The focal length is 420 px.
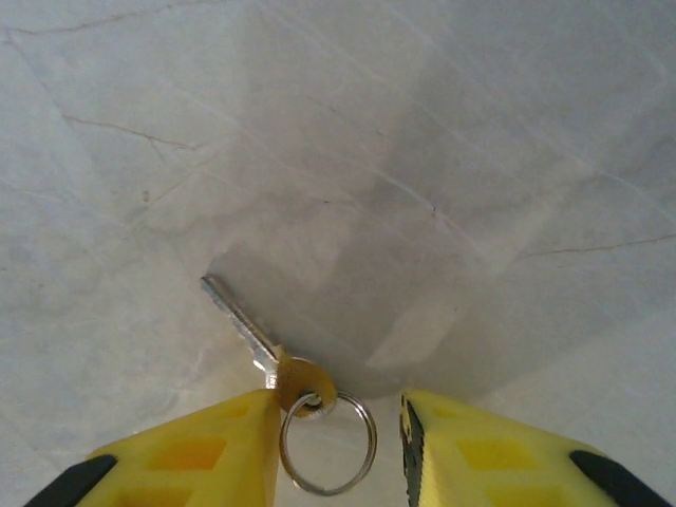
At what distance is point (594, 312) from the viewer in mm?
84

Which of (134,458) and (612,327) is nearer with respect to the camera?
(134,458)

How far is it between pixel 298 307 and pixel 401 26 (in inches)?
2.24

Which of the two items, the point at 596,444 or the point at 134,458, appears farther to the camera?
the point at 596,444

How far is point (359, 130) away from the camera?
7.8 cm

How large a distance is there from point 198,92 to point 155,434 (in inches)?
2.45

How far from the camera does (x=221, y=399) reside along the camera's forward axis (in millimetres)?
95

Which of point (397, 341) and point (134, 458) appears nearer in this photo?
point (134, 458)

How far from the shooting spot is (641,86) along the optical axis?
7.2cm

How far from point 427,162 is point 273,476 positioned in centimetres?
7.1

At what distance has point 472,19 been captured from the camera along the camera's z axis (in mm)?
71

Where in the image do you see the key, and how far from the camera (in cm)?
(242, 317), 8.9 cm

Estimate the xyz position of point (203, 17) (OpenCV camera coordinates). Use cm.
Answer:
(-2.3, -4.3, 7.4)

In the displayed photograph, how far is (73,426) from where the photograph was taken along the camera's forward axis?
0.329 ft

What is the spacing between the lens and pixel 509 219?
0.262 feet

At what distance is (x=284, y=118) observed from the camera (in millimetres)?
78

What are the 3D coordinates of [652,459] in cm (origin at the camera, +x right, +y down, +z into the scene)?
(7.1, 4.6, 9.2)

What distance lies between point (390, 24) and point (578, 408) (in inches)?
3.44

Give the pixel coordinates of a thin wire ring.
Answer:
(372,440)
